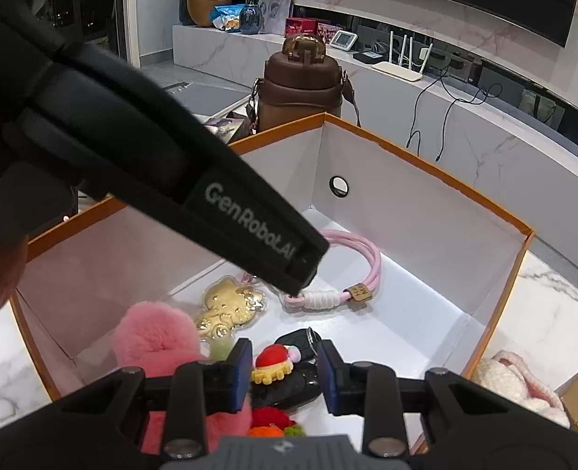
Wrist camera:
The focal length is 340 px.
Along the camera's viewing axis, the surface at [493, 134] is 1.060 m out.
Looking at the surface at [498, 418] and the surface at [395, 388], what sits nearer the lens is the surface at [498, 418].
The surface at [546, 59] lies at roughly 0.939 m from the camera.
